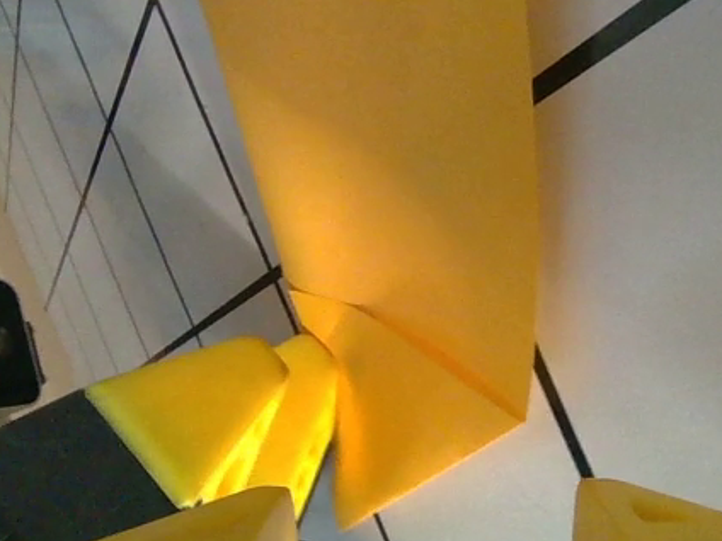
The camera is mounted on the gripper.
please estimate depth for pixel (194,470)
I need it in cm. 14.0 centimeters.
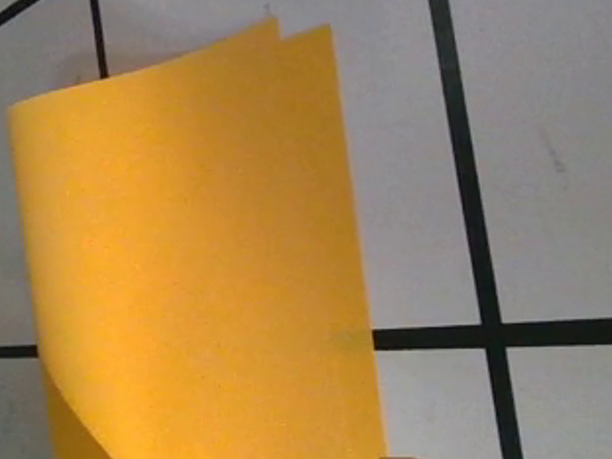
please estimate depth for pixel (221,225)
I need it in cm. 16.9 centimeters.
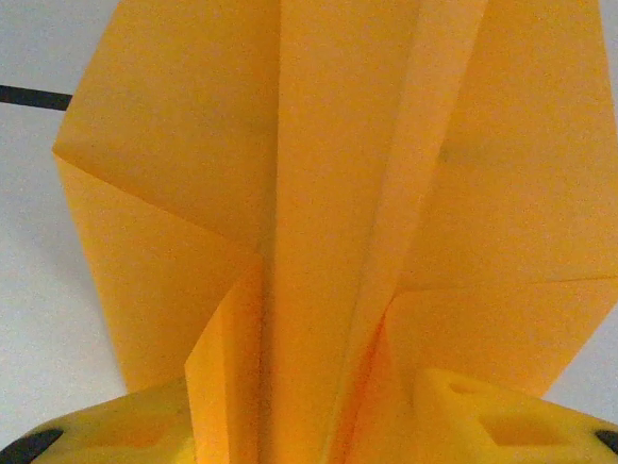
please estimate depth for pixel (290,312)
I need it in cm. 10.1 centimeters.
